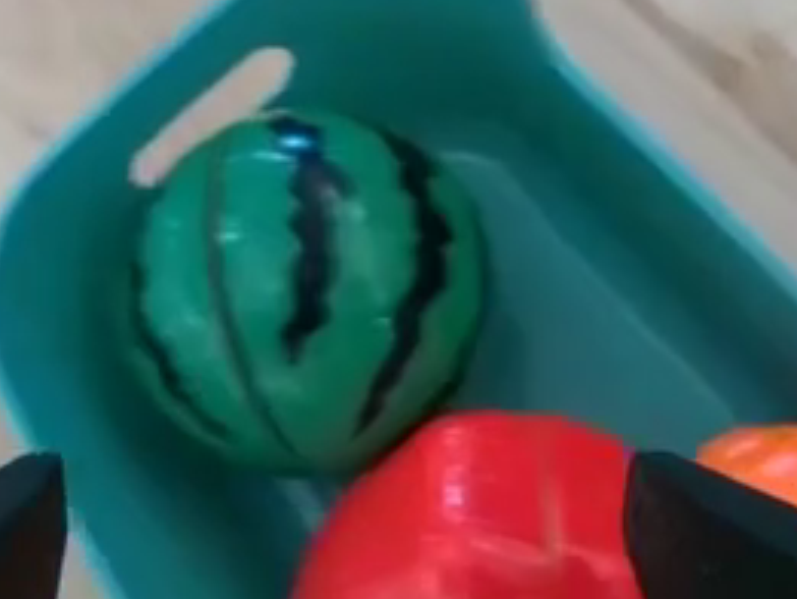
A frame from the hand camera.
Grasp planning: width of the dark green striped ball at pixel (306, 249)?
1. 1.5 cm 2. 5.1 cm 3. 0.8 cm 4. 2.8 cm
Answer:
2
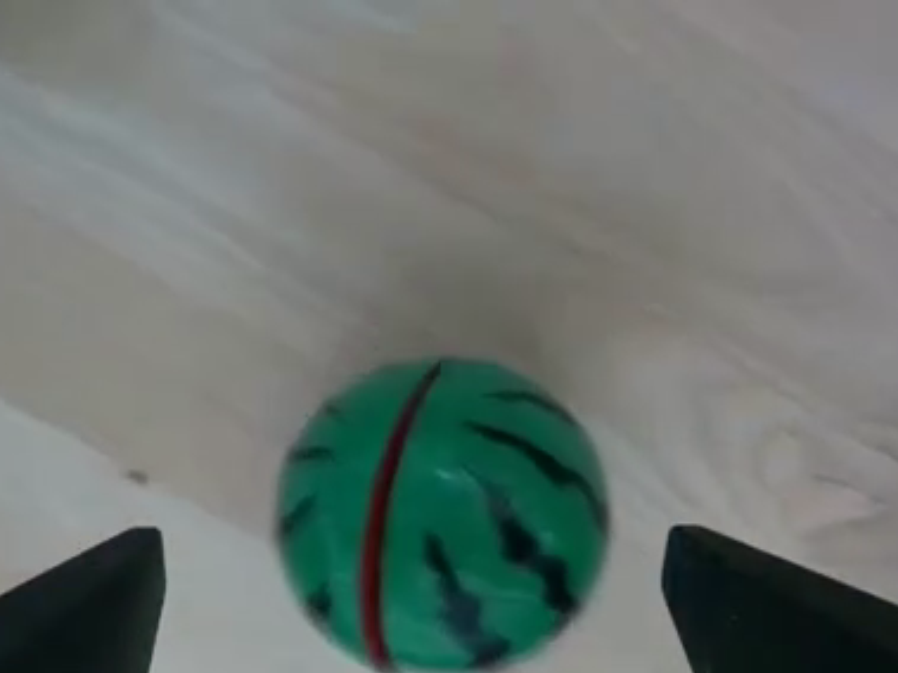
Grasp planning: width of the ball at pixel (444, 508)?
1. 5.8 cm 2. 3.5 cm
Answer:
1
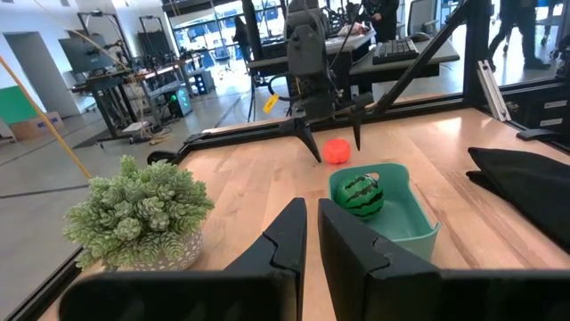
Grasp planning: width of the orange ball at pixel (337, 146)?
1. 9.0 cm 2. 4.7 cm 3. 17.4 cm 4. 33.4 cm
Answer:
2
